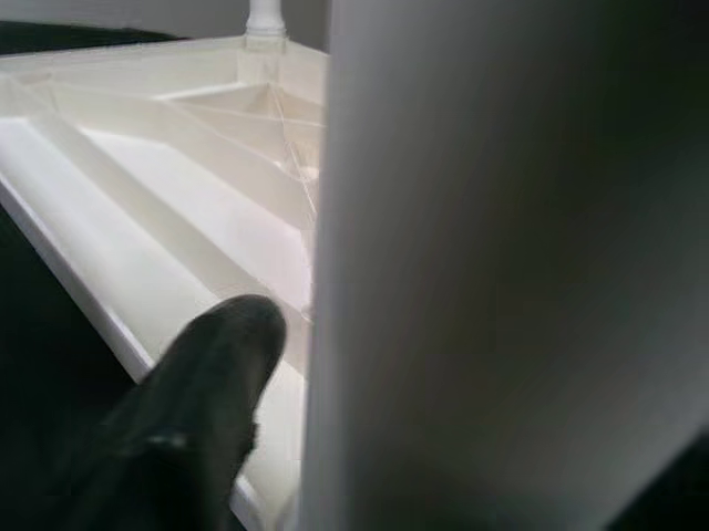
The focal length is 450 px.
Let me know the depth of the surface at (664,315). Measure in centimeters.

7.4

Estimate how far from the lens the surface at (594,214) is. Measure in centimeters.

7.1

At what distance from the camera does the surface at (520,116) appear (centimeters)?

7.7

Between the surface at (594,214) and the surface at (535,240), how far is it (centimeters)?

1.0

